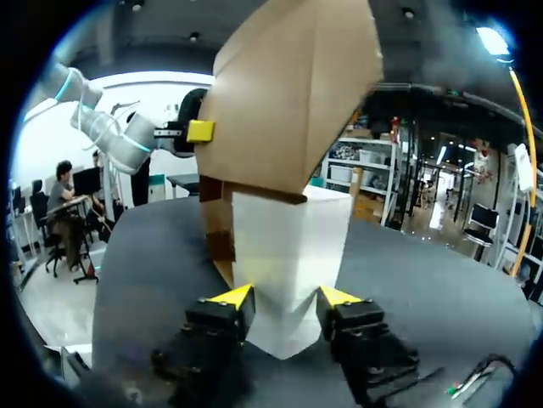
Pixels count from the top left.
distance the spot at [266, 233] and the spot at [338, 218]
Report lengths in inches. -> 1.6
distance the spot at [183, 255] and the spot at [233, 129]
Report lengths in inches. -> 9.6
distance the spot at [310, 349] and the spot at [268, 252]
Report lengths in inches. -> 4.6
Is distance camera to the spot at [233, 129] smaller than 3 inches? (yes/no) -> No.
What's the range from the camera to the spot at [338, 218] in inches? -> 3.7
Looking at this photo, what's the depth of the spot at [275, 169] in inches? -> 3.6
